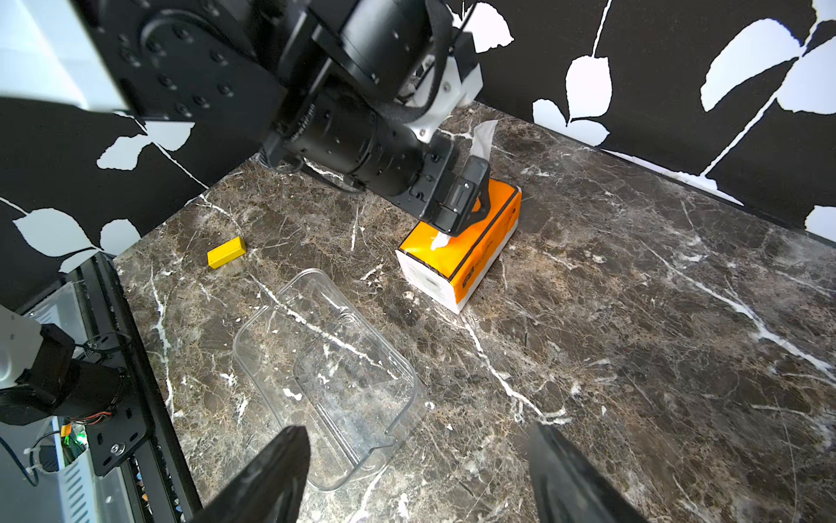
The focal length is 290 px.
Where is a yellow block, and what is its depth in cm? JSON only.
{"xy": [222, 255], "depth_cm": 49.5}
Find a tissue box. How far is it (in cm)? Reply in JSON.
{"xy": [445, 271], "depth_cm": 33.1}
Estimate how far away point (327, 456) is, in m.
0.334
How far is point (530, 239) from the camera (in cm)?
42.1
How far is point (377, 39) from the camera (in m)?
0.156
